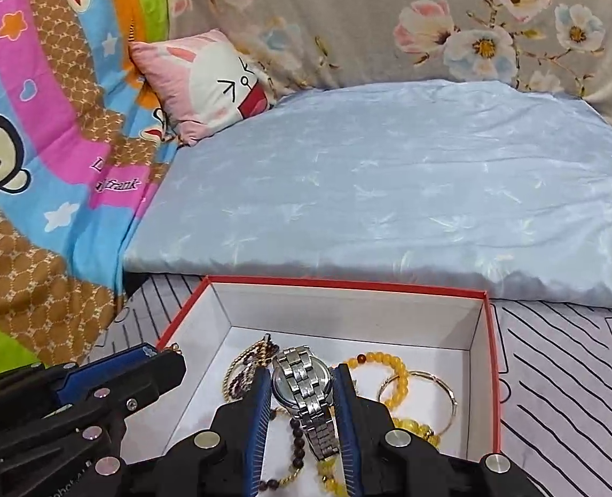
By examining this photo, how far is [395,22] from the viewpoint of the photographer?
2.498 ft

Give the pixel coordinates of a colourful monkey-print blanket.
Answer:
[7,140]

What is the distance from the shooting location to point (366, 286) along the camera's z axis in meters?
0.24

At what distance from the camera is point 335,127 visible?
2.192 ft

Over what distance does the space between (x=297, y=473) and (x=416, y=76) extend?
1.03 m

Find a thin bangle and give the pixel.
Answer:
(429,391)

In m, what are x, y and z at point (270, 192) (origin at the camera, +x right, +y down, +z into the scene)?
(-0.049, -0.077, 0.454)

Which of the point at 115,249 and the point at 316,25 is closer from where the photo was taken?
the point at 115,249

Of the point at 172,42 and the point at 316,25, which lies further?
the point at 316,25

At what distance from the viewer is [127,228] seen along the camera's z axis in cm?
44.8

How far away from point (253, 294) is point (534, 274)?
0.834 ft

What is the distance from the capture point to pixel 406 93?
2.706ft

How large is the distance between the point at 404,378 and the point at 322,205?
23.7 cm

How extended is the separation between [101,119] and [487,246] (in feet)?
2.43

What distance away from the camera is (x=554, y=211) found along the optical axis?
0.32 metres

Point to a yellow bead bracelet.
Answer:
(378, 364)

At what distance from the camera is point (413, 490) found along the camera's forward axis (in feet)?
0.18

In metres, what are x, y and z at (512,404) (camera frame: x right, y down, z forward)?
(0.154, 0.109, 0.189)

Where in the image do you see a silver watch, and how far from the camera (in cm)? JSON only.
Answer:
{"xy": [306, 391], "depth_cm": 12.1}

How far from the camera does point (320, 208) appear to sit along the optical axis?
396 mm

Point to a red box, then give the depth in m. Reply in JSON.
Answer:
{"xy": [488, 364], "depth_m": 0.170}

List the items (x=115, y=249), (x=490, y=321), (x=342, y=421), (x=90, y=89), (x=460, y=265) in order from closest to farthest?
(x=342, y=421), (x=490, y=321), (x=460, y=265), (x=115, y=249), (x=90, y=89)

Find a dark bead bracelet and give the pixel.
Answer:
(296, 444)
